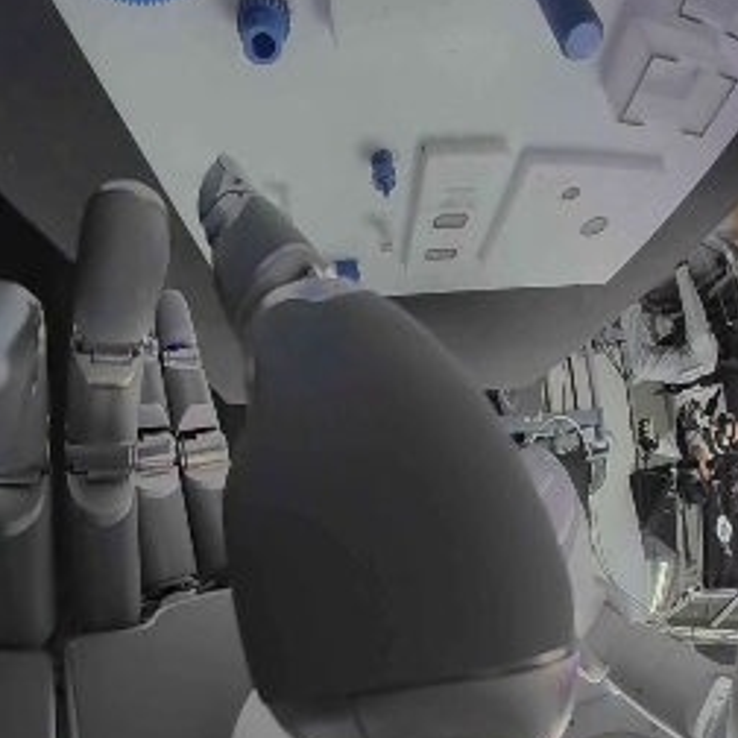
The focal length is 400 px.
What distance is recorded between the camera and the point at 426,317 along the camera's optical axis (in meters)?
0.433

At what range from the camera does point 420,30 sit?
0.475 feet

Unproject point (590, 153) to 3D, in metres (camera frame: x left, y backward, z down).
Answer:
(-0.146, -0.224, -0.105)

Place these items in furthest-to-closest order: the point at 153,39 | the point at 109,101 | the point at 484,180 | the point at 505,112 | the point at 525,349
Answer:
the point at 525,349, the point at 484,180, the point at 505,112, the point at 109,101, the point at 153,39

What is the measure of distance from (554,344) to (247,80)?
0.515m

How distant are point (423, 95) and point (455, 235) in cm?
11.0

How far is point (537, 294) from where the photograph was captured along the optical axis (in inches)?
16.10

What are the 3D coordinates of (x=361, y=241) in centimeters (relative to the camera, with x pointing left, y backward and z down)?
(0.4, -29.3, -7.6)

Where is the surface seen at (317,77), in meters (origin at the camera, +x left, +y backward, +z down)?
(0.019, -0.166, -0.110)

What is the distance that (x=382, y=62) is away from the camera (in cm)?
16.3

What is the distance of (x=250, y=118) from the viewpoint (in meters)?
0.180

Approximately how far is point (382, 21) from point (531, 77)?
84 millimetres

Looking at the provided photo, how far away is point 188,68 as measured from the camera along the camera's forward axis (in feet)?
0.478

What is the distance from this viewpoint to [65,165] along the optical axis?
0.176 metres

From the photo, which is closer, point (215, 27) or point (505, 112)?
point (215, 27)

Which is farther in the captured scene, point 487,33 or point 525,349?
point 525,349

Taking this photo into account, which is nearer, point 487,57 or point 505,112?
point 487,57

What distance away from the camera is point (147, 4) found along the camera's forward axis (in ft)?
0.373

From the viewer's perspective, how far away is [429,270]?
1.065 feet

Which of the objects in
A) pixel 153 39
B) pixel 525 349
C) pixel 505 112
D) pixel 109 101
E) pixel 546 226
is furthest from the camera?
pixel 525 349

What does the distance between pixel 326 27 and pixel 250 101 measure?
1.96 inches

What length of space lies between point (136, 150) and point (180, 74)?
0.062 m

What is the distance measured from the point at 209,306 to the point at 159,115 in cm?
21.6
